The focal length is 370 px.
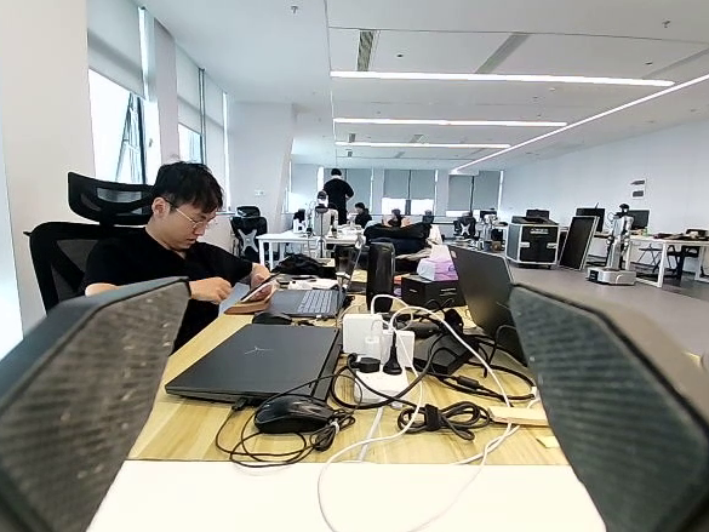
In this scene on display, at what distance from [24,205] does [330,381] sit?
128.8 centimetres

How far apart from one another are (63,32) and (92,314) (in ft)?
6.134

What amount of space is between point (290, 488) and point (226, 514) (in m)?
0.069

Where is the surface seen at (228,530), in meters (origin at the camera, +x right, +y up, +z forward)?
(-0.121, -0.255, 0.344)

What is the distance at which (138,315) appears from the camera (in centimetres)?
7.2

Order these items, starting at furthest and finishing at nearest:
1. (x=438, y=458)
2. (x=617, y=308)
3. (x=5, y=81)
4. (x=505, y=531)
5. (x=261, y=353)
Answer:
(x=5, y=81) → (x=261, y=353) → (x=438, y=458) → (x=505, y=531) → (x=617, y=308)

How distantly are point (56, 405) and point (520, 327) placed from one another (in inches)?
3.57

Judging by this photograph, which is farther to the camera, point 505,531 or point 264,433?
point 264,433

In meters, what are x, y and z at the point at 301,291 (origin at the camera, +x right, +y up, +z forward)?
(-0.208, -0.098, 1.415)

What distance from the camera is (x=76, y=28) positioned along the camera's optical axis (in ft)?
4.652

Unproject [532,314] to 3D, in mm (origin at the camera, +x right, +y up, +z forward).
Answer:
(39, -11, 81)

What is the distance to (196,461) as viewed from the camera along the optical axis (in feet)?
1.473

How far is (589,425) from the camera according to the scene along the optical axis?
64mm

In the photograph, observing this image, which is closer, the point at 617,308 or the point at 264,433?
the point at 617,308

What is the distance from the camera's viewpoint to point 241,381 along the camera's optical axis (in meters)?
0.620

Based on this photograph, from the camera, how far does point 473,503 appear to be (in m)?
0.384

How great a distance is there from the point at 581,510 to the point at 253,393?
1.476 ft

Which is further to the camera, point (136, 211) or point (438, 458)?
point (136, 211)

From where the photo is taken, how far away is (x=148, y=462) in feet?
1.434

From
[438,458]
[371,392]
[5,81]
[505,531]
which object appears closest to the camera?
[505,531]

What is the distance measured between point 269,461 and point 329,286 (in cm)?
105.1

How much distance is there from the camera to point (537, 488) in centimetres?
40.8

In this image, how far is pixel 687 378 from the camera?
50mm
